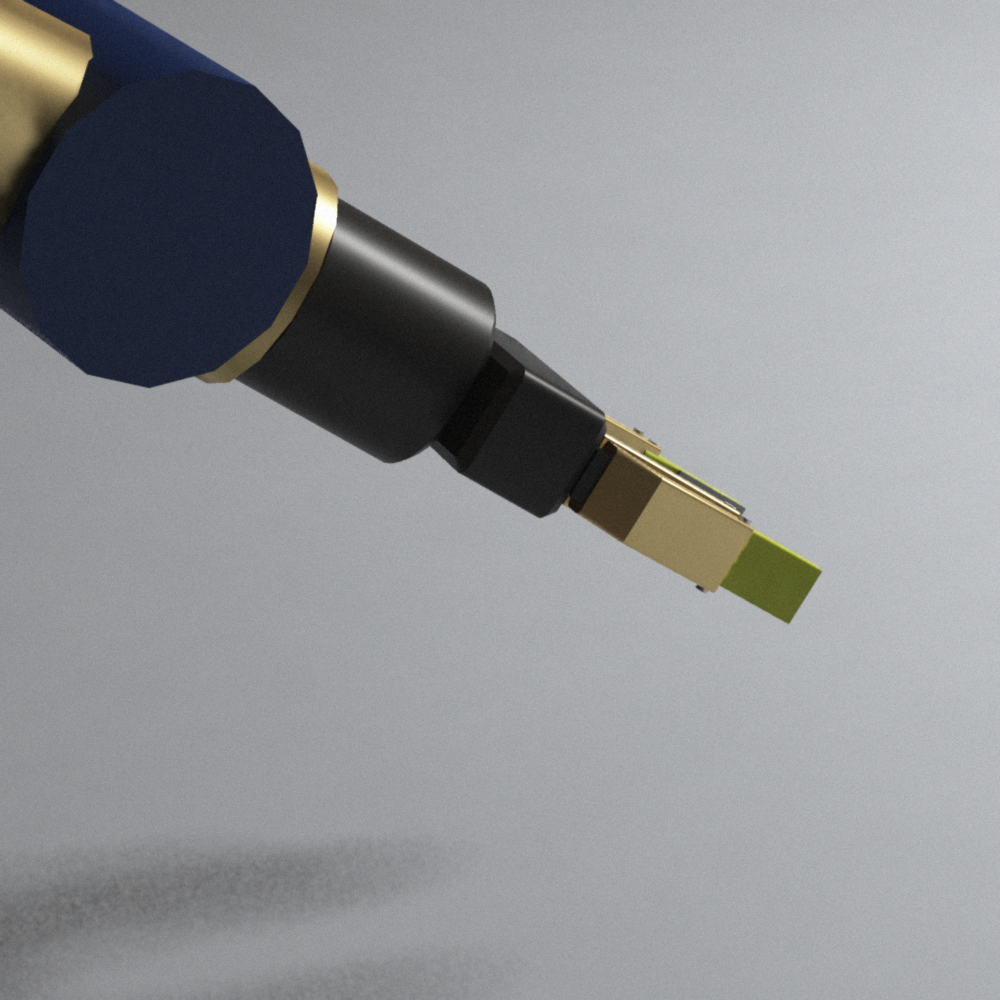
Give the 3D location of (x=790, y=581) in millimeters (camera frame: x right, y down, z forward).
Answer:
(100, 28, 1533)

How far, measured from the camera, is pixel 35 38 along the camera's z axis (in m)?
1.385

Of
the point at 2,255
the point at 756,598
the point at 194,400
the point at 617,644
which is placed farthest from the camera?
the point at 194,400

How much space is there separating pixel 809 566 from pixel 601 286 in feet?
1.905

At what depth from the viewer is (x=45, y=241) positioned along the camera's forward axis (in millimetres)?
1389

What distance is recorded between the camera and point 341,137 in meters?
2.289

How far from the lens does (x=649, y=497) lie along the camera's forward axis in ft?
4.868

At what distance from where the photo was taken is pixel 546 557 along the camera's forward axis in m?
1.835

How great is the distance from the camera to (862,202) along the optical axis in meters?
2.186

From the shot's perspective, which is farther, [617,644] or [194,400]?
[194,400]

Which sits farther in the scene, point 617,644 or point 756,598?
point 617,644

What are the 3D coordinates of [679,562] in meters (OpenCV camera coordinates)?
(0.060, 0.021, 1.497)

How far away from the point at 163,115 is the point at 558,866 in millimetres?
352

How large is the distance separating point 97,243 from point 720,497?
297 millimetres

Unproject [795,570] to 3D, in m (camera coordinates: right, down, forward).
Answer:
(0.102, 0.024, 1.532)

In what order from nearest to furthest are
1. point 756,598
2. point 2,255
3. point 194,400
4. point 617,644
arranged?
1. point 2,255
2. point 756,598
3. point 617,644
4. point 194,400

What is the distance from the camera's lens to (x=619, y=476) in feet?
4.877

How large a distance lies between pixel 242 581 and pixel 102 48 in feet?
1.459

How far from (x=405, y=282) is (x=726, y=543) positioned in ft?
0.464

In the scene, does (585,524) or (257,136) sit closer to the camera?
(257,136)

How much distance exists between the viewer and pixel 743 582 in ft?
5.006

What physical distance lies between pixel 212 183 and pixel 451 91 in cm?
94.3

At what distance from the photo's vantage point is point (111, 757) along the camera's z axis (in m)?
1.688
